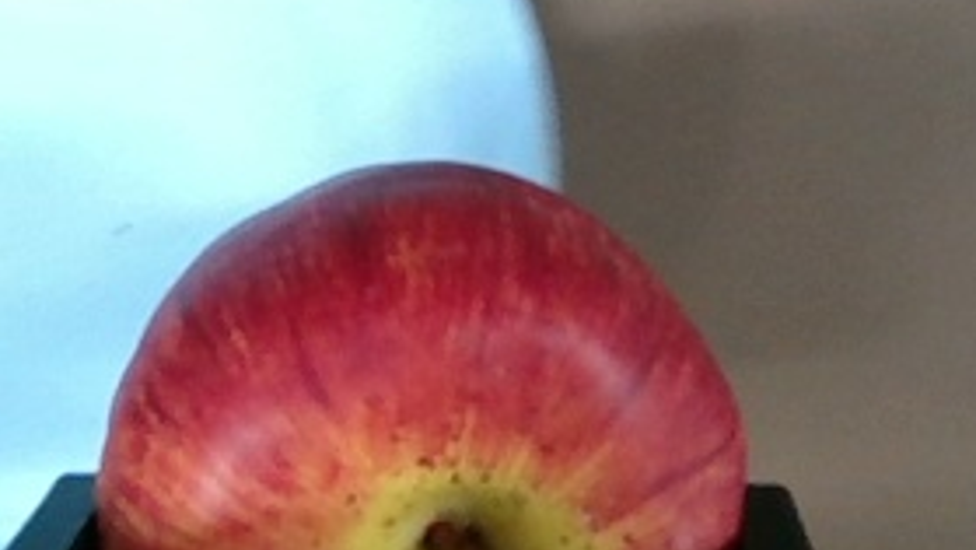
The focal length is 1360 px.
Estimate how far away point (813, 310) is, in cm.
29.3
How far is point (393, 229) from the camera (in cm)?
13.5
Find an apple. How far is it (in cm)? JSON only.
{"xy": [421, 495], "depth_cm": 12.8}
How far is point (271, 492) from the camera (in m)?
0.12
